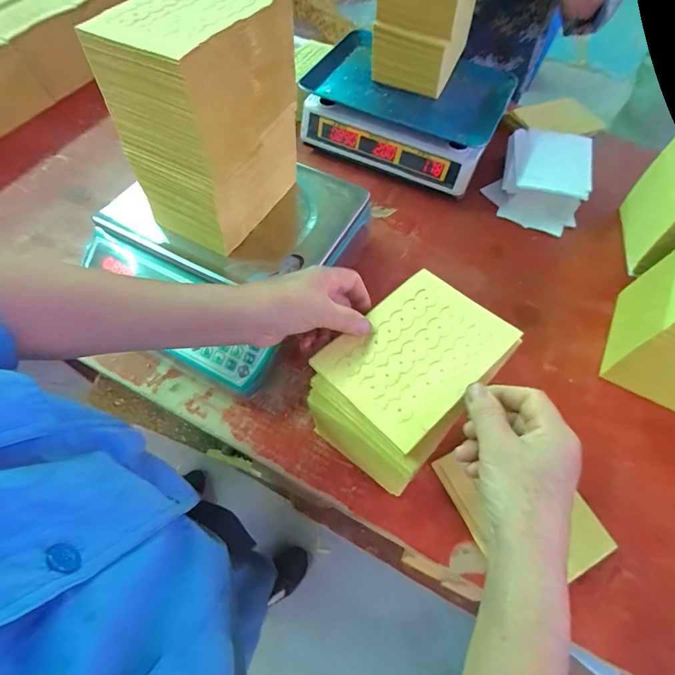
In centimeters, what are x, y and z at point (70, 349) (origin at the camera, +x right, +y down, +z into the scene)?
(-21.9, 1.0, 30.8)

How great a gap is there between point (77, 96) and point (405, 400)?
901 millimetres

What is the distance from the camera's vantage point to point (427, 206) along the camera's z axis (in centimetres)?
65.9

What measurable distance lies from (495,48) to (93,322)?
3.242 feet

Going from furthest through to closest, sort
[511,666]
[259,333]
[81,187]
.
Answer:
[81,187], [259,333], [511,666]

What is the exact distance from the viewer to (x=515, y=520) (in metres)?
0.23

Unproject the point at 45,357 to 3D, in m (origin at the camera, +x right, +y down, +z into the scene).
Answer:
(-0.241, 0.016, 0.310)

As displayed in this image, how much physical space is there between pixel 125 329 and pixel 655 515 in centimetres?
58.3

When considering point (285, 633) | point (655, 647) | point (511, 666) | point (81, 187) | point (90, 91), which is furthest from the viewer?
point (285, 633)

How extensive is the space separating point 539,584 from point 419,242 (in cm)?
50.6

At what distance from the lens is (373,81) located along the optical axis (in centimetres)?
66.4

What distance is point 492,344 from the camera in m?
0.34

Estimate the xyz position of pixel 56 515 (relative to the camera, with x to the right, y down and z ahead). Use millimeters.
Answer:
(-148, 94, 198)

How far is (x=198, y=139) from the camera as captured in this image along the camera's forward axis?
1.135 feet

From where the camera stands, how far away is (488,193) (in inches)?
26.79

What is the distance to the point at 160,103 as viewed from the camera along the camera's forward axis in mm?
332

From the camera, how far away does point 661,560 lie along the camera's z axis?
404mm

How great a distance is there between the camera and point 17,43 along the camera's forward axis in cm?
64.9

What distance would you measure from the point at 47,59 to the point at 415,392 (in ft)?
2.91

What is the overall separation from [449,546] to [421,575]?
1.722 feet

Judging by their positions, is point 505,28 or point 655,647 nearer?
point 655,647

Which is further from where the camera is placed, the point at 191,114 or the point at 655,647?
the point at 655,647
